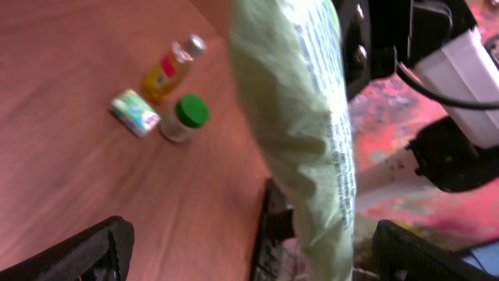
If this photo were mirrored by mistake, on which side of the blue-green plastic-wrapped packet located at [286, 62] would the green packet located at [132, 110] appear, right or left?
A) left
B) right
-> B
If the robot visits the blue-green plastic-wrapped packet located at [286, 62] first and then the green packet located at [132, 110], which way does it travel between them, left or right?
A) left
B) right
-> A
